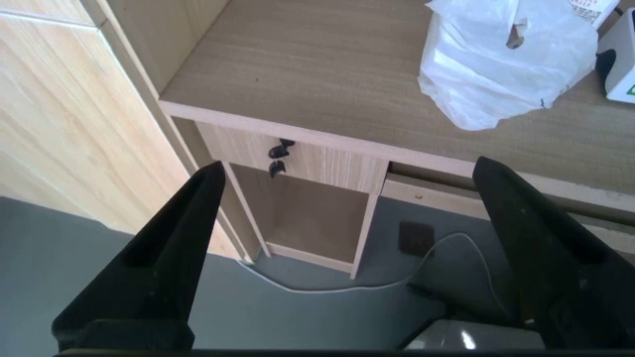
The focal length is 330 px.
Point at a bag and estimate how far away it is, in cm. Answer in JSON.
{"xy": [510, 50], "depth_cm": 33.2}
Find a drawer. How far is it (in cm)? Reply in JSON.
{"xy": [324, 165], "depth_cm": 47.6}
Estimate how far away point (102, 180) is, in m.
0.68
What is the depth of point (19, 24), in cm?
35.3
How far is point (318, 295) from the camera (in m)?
0.97
